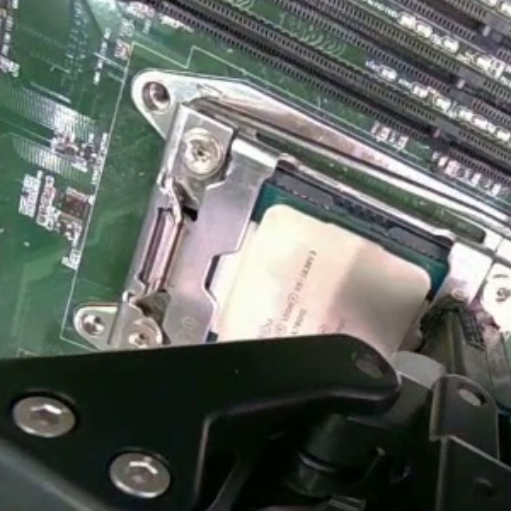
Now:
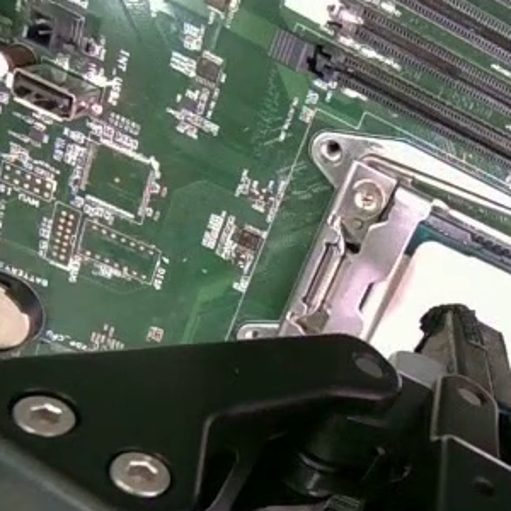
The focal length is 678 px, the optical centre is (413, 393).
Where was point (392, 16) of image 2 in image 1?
out of view
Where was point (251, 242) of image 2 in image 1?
[75, 209]
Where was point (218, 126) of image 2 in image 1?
[18, 65]
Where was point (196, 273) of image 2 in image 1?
[17, 246]
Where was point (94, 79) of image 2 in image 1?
out of view
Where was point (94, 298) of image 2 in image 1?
out of view
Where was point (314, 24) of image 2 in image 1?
out of view
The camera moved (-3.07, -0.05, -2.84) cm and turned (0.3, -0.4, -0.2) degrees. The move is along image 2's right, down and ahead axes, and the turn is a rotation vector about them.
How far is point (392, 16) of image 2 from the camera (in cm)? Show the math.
Match in image 1: out of view, so can't triangulate
Depth ≈ 14.6 cm
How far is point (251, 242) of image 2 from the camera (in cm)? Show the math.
Match in image 1: (75, 209)
Lens distortion: small
With the camera's turn undone = (75, 209) rotated by (-0.3, 0.4, 0.2) degrees = (82, 212)
Disparity in x = 82 − 251 = -169 px
Pixels from centre = 82 − 413 = -331 px
Depth = (focal length × move right − pixels from centre × move ahead) ÷ disparity = (678 × (-3.07) − (-331) × (-2.84)) ÷ (-169) = (-2081.46 − 940.04) ÷ (-169) = -3021.5 ÷ (-169) = 17.9 cm
